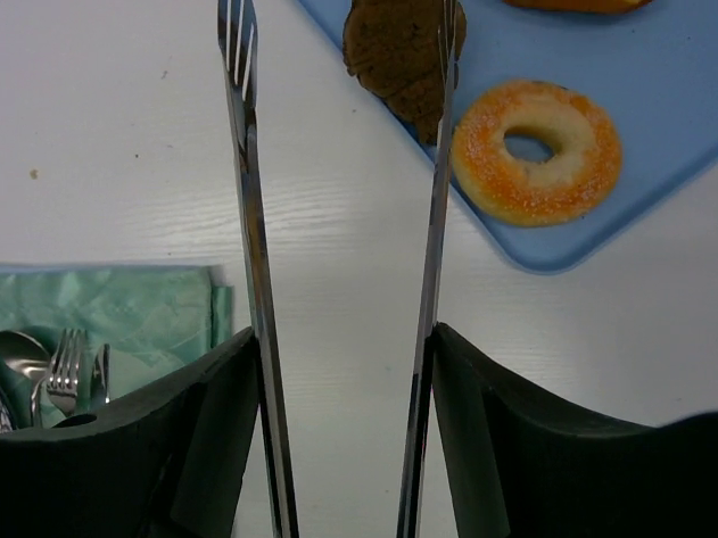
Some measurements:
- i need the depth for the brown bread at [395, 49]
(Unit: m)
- 0.245 m
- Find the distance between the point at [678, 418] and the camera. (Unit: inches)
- 11.5 in
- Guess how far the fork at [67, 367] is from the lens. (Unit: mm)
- 357 mm
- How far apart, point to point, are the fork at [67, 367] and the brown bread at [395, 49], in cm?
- 34.1 cm
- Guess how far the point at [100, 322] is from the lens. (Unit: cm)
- 35.1 cm
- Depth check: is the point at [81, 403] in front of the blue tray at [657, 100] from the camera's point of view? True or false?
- false
